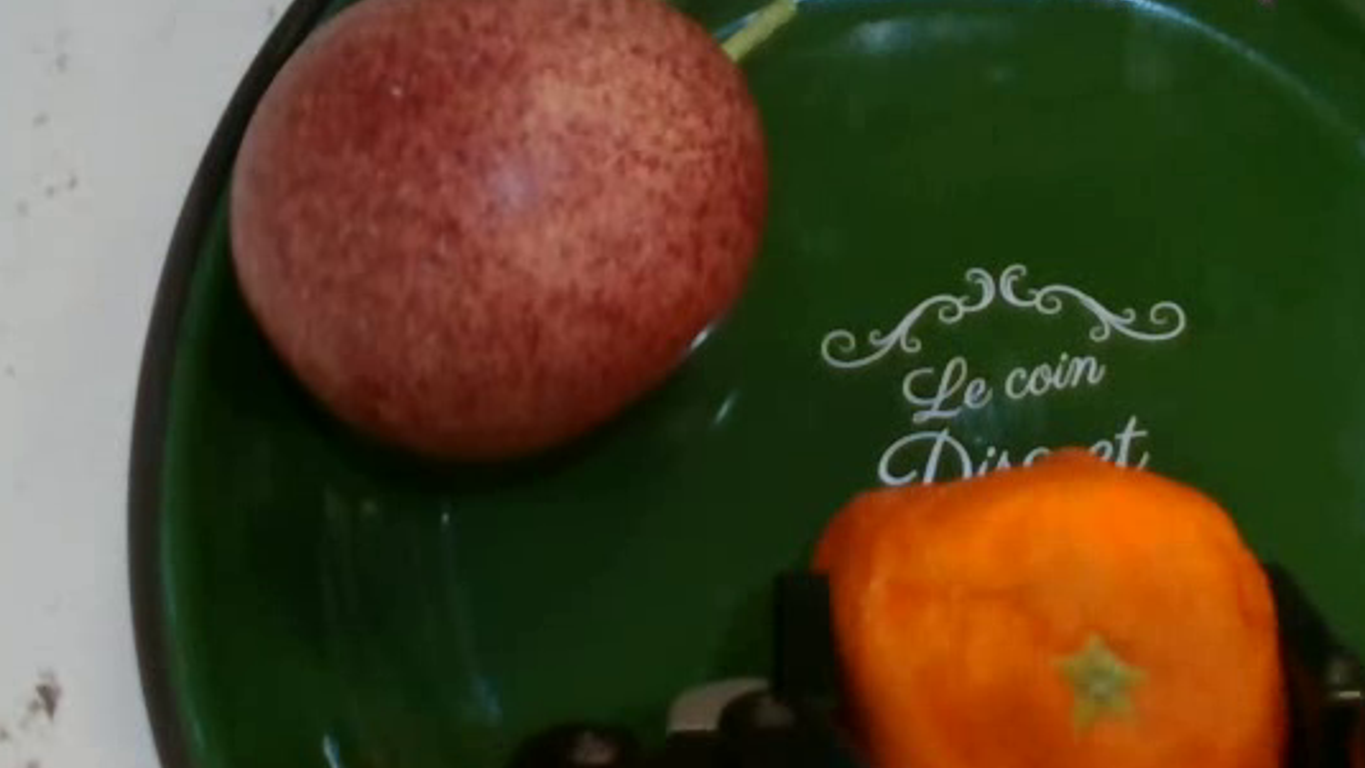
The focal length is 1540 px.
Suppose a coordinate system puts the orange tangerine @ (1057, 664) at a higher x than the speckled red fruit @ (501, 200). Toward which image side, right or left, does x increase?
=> right
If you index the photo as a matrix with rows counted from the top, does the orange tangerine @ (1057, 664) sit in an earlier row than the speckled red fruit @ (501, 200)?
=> no
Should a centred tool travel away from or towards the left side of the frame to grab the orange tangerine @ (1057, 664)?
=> away from
